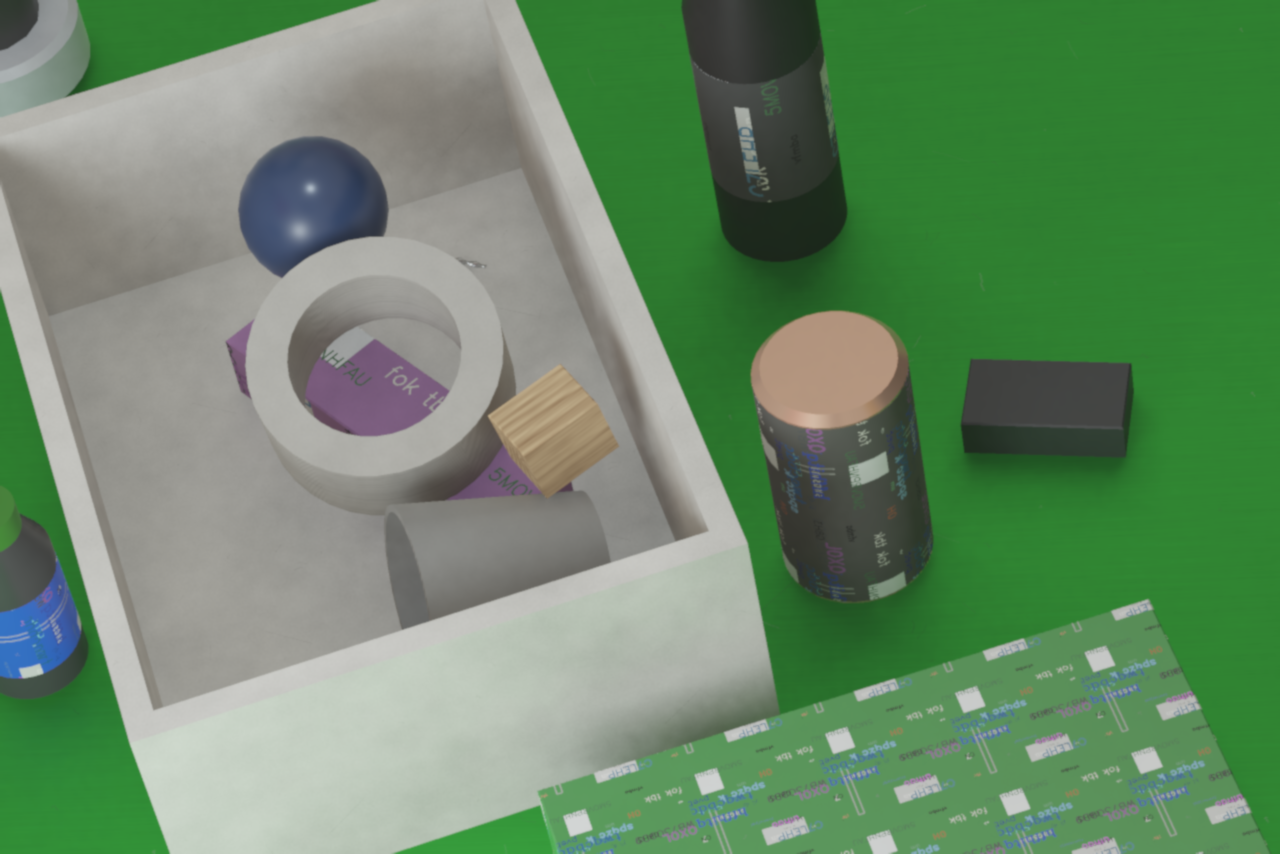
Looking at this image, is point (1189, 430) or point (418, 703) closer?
point (418, 703)

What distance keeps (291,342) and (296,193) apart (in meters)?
0.068

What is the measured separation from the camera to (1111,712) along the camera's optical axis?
180.4cm

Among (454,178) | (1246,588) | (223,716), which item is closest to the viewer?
(223,716)

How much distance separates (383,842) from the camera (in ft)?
6.141

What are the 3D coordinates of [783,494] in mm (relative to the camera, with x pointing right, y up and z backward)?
(61, -29, -1894)

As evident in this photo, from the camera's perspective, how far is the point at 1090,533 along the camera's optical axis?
194.1cm

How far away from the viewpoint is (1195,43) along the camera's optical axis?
83.99 inches

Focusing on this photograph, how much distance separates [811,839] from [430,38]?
473 mm

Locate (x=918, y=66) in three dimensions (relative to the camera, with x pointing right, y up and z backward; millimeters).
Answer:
(134, 173, -2150)

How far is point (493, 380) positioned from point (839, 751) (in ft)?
0.775

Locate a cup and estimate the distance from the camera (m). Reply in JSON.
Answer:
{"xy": [486, 549], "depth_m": 1.875}

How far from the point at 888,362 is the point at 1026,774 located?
18.7cm

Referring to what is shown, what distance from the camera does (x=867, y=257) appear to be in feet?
6.791

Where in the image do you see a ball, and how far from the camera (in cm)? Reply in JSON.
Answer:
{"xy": [309, 201], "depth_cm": 195.8}

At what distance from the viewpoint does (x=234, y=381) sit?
2.070 m

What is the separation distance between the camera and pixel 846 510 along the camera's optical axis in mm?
1883

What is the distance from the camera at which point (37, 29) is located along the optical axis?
7.233ft

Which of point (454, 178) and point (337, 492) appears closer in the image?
point (337, 492)
